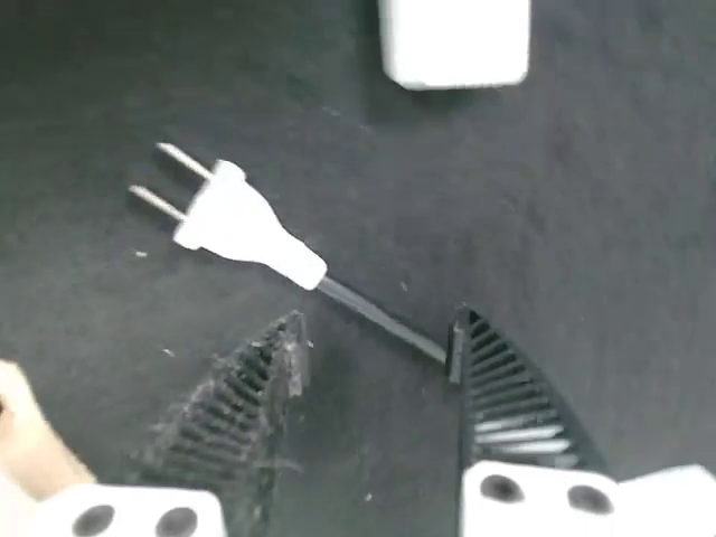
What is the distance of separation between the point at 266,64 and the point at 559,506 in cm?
11.3

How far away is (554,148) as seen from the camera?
6.21 inches

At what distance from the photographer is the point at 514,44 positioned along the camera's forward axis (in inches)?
4.90

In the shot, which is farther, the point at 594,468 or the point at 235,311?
the point at 235,311

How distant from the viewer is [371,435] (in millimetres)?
173

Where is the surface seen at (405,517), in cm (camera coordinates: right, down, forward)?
(2.0, 9.5, 19.0)

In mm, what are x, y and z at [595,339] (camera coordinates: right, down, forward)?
(90, 29, 188)

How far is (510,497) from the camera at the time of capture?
76 mm

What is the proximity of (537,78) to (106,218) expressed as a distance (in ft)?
0.410

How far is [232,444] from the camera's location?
0.285ft

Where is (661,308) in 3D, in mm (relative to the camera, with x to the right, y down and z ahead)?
(117, 18, 193)

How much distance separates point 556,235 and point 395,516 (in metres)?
0.116

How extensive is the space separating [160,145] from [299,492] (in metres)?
0.119

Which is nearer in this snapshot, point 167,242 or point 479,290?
point 167,242

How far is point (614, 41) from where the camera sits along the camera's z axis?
152 mm

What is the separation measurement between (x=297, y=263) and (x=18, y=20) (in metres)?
0.085

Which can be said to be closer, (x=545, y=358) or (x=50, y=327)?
(x=50, y=327)

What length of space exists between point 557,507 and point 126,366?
0.115m

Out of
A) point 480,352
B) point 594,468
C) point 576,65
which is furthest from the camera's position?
point 576,65

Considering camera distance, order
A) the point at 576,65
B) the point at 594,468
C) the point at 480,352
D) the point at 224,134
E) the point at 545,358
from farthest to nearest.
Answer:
the point at 545,358, the point at 576,65, the point at 224,134, the point at 480,352, the point at 594,468

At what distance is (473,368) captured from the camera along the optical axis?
0.339ft

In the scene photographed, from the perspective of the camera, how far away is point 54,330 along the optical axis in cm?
13.3

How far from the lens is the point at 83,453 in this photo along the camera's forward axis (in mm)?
145
